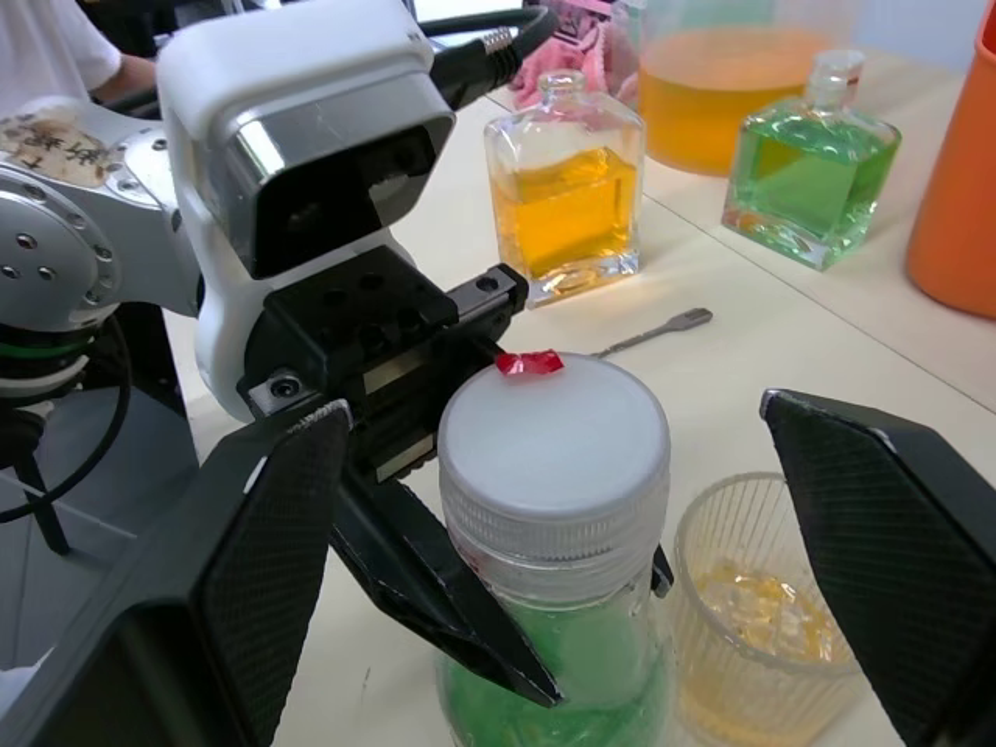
the white cap at (554, 459) to the green bottle at (814, 159) dist = 39.1 cm
the green bottle at (814, 159) real width = 10.7 cm
the white cap at (554, 459) vs the green bottle at (814, 159) closest = The white cap
width (the white cap at (554, 459)) = 4.1 cm
